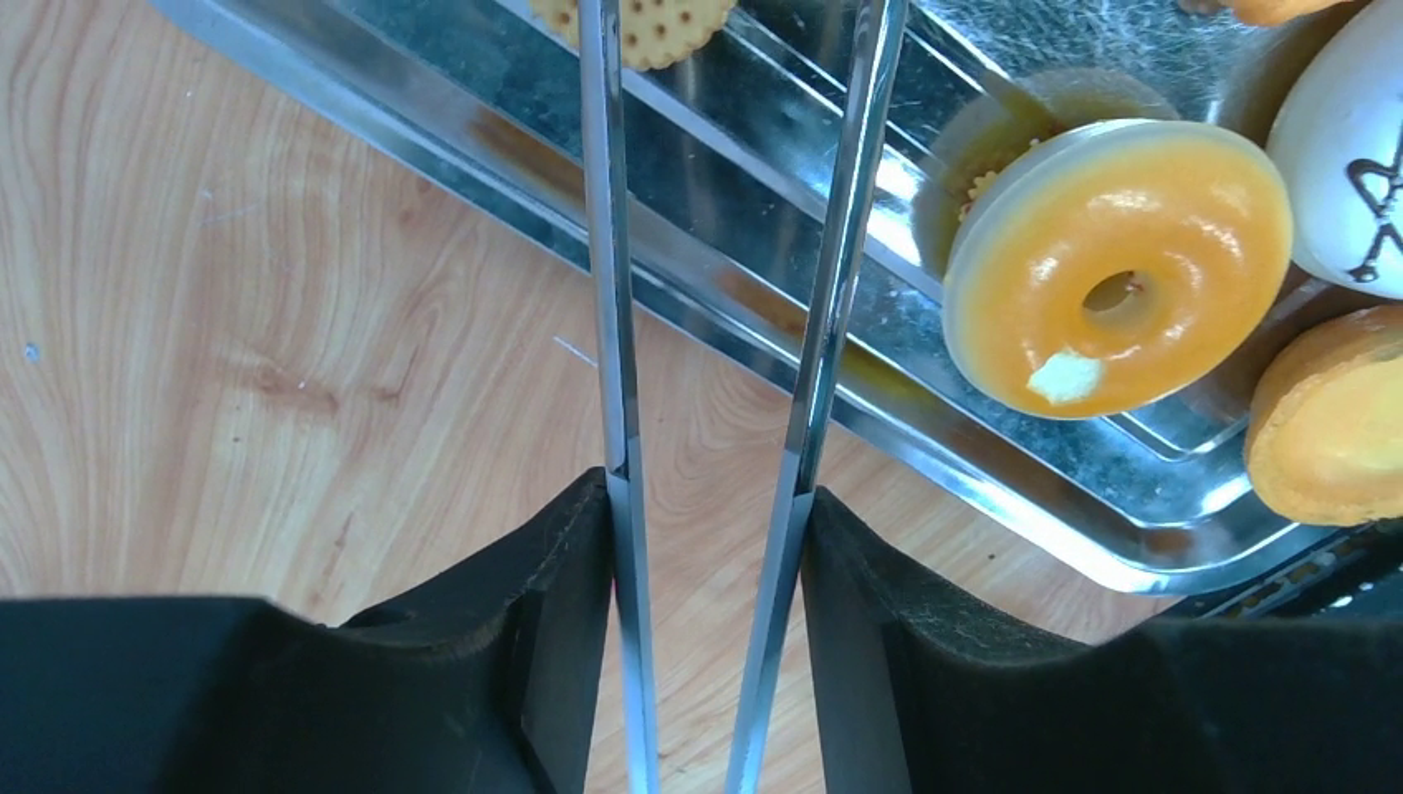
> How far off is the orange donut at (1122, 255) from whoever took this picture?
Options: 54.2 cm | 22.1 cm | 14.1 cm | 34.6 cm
14.1 cm
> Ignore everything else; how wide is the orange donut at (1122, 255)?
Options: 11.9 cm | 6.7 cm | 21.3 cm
6.7 cm
